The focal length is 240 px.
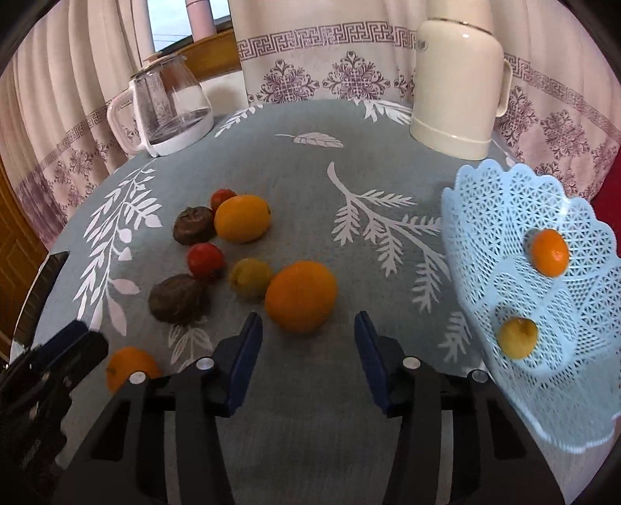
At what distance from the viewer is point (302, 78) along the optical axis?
43.0 centimetres

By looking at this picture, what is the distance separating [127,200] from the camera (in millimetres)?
276

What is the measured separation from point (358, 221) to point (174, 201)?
8.25 inches

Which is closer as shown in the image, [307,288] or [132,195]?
[307,288]

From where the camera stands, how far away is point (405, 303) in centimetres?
13.6

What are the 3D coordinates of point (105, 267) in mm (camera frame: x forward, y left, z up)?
(193, 223, -12)

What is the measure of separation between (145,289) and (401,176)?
26.1cm

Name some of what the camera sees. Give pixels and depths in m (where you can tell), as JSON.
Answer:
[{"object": "yellow fruit", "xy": [518, 338]}, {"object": "pale blue lattice basket", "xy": [505, 218], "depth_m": 0.148}, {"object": "cream thermos jug", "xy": [458, 82], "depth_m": 0.180}, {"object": "large orange", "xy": [301, 296], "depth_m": 0.119}]

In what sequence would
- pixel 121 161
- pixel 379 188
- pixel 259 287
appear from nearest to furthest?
pixel 259 287
pixel 379 188
pixel 121 161

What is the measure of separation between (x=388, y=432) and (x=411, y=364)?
53 mm

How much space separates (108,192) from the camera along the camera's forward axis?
30.8cm

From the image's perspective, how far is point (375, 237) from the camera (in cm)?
17.2

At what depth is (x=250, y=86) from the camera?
0.42 metres

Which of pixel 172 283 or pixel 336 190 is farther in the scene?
pixel 336 190

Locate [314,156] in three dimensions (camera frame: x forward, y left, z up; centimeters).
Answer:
(25.6, -0.7, 11.4)

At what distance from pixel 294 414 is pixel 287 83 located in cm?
58.1

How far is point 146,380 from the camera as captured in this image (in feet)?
0.20

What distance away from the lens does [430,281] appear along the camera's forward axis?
0.14 m
